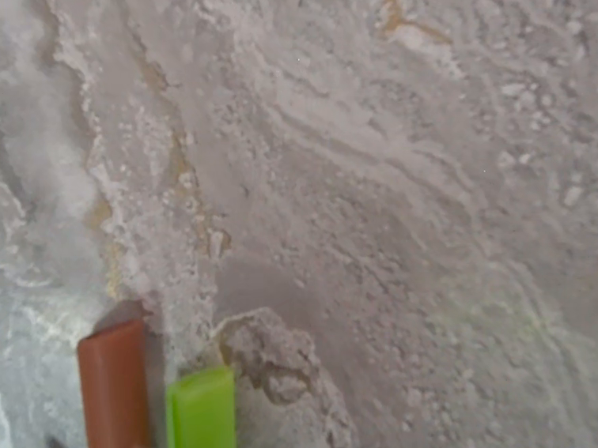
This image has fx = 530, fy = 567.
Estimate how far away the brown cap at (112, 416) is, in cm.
10.6
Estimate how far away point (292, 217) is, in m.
0.106
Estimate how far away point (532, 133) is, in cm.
10.1
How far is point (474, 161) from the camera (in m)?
0.102
